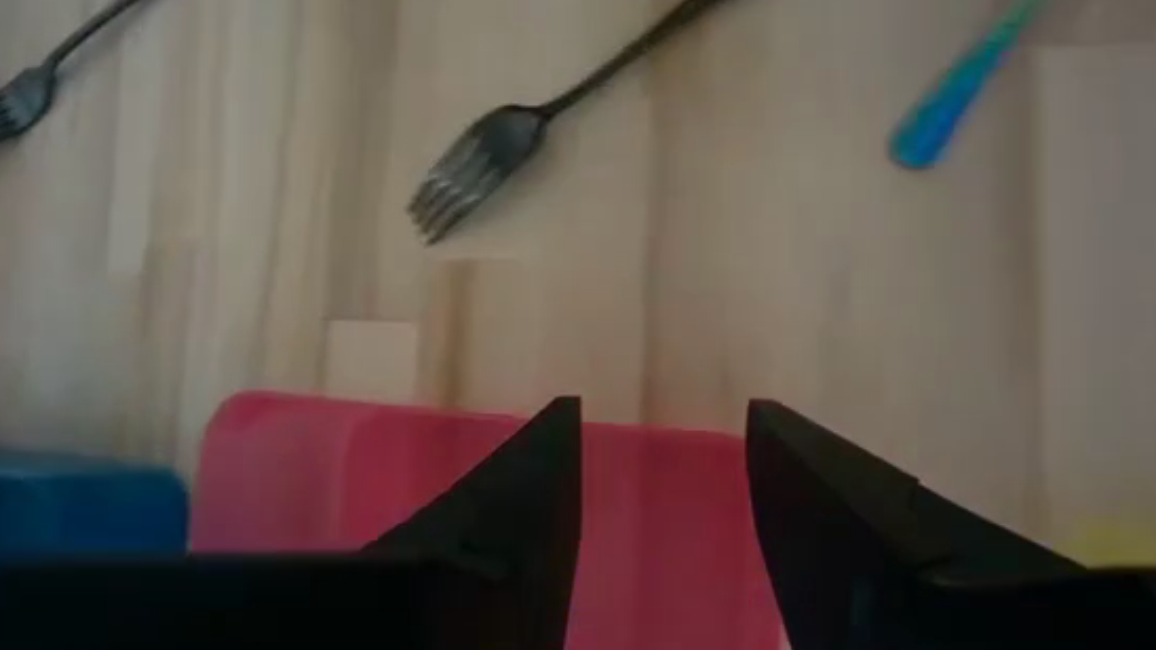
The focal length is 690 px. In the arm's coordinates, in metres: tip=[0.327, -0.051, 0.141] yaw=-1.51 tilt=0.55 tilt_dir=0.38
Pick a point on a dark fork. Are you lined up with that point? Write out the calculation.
Dark fork: pixel (498, 142)
Going straight down, the gripper lands at: (724, 438)
Offset right in the picture ≈ -0.083 m
Offset up in the picture ≈ 0.115 m
Picture right, in the arm's axes = (cos(yaw), sin(yaw)) = (cos(-1.51), sin(-1.51)) = (0.061, -0.998)
Picture up, in the arm's axes = (-sin(yaw), cos(yaw)) = (0.998, 0.061)
Move = offset right · picture right + offset up · picture up = -0.083 · (0.061, -0.998) + 0.115 · (0.998, 0.061) = (0.110, 0.090) m
Goal = tip + move = (0.327, -0.051) + (0.110, 0.090) = (0.437, 0.039) m
Distance to move = √(0.110² + 0.090²) = 0.142 m
Lined up (within 0.02 m)? 0.142 ≥ 0.02, so no
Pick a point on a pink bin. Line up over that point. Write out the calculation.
Pink bin: pixel (321, 467)
Going straight down, the gripper lands at: (724, 438)
Offset right in the picture ≈ -0.164 m
Offset up in the picture ≈ -0.012 m
Picture right, in the arm's axes = (cos(yaw), sin(yaw)) = (cos(-1.51), sin(-1.51)) = (0.061, -0.998)
Picture up, in the arm's axes = (-sin(yaw), cos(yaw)) = (0.998, 0.061)
Move = offset right · picture right + offset up · picture up = -0.164 · (0.061, -0.998) + (-0.012) · (0.998, 0.061) = (-0.022, 0.163) m
Goal = tip + move = (0.327, -0.051) + (-0.022, 0.163) = (0.305, 0.112) m
Distance to move = √((-0.022)² + 0.163²) = 0.164 m
Already lined up (within 0.02 m)? 0.164 ≥ 0.02, so no
